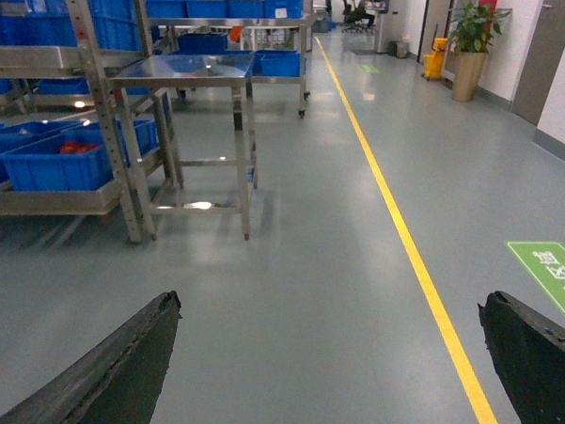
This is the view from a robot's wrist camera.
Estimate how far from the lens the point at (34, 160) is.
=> 1.55 metres.
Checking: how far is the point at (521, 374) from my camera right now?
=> 0.08 metres.
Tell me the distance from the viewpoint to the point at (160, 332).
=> 0.09 metres.
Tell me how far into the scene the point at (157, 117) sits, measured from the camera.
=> 2.17 metres.
